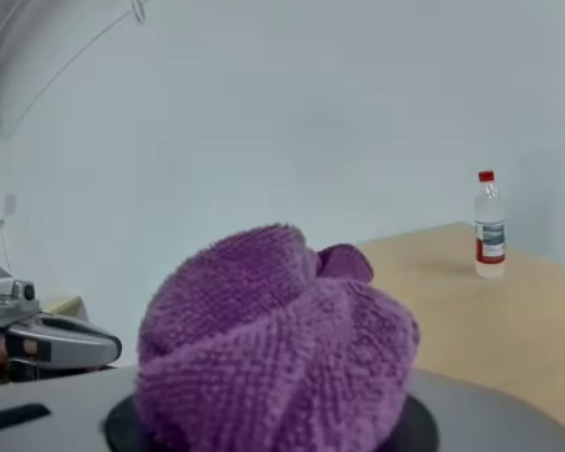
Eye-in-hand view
[request] Please determine whether point column 99, row 323 is closer to the camera than point column 235, row 145. Reply YES or NO.
[reply] NO
[request] Please determine whether point column 193, row 156 is closer to the camera than point column 73, row 250. Reply YES or NO.
[reply] YES
[request] Please determine whether point column 192, row 116 is closer to the camera than point column 470, row 128. Reply YES or NO.
[reply] NO
[request] Could you estimate how far point column 286, row 122 is from the camera (metres)? Just the number.
[reply] 0.840
[request] Using depth, how far is point column 193, row 156 from point column 73, row 250 (metres)? Just the number.
[reply] 1.138
[request] dist point column 470, row 128 to point column 99, row 323 (metres)? Just the number.
[reply] 2.335
